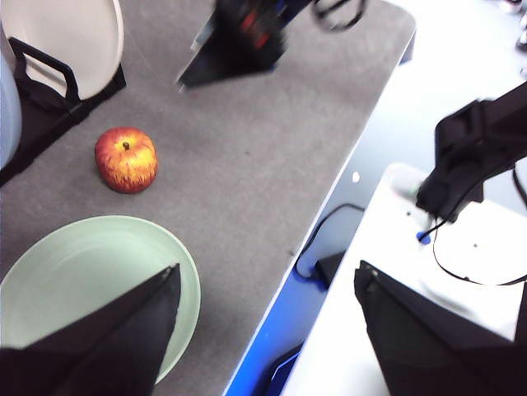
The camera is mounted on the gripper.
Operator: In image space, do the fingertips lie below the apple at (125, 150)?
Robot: yes
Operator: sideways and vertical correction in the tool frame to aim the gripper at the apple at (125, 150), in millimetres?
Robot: 167 mm left and 29 mm down
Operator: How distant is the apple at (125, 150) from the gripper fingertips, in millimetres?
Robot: 356 mm
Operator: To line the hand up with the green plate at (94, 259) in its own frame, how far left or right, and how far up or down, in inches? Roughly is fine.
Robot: 8 in left and 6 in down
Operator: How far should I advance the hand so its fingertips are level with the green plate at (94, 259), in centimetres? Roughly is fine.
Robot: 26 cm
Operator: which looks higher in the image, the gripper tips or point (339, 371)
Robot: the gripper tips
